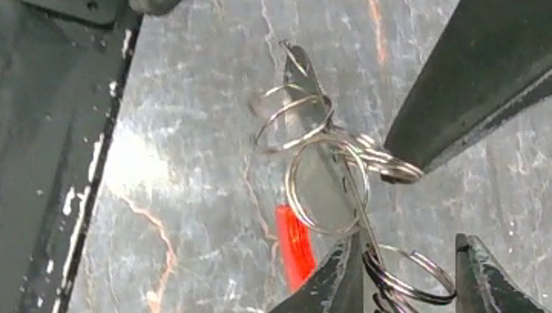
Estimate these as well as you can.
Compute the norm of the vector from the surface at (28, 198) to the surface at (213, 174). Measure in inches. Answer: approximately 4.1in
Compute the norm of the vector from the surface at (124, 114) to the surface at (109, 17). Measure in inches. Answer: approximately 2.4in
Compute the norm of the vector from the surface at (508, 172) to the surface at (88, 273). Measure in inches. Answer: approximately 12.0in
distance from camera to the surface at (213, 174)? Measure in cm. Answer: approximately 44.0cm
